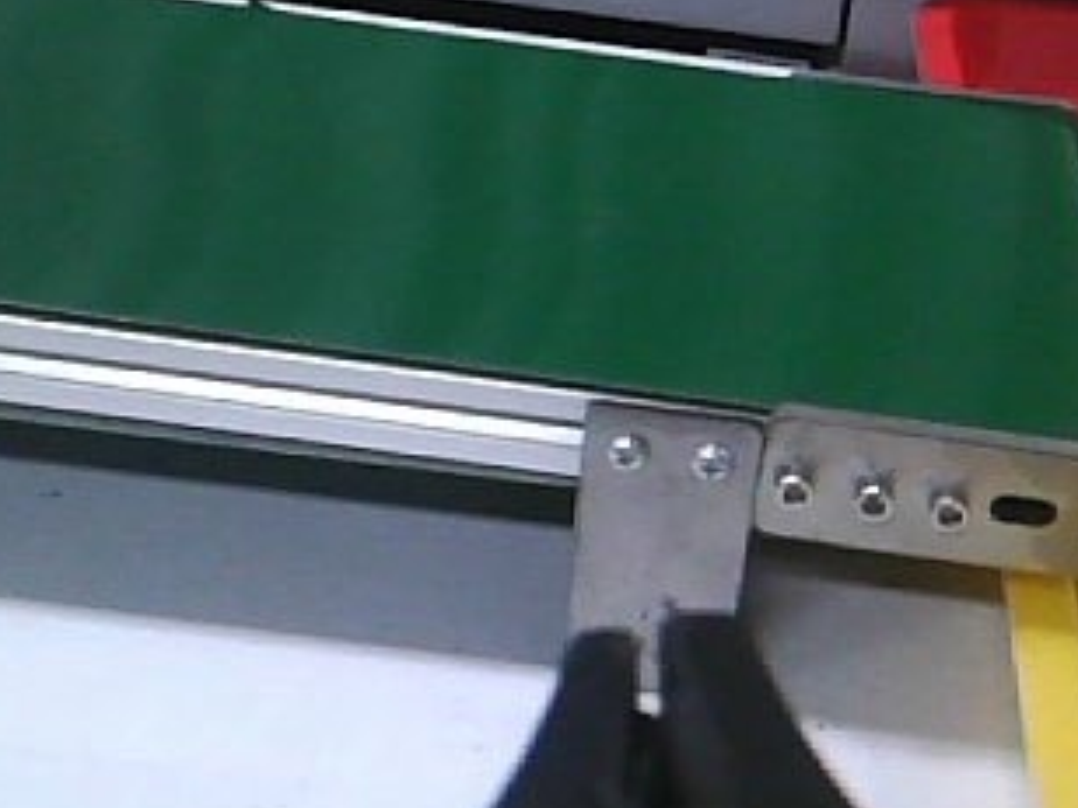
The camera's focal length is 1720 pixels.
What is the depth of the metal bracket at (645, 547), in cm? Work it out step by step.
Actual size ~ 3.2 cm
Edges: (579, 541), (743, 558)
Apparent size = sqrt((743 - 579)**2 + (558 - 541)**2) = 165 px
Distance from the camera = focal length * actual size / apparent size = 1720 * 3.2 / 165 = 33.4 cm
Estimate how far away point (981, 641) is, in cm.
36.9
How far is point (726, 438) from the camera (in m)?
0.317
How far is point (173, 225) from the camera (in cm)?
35.2
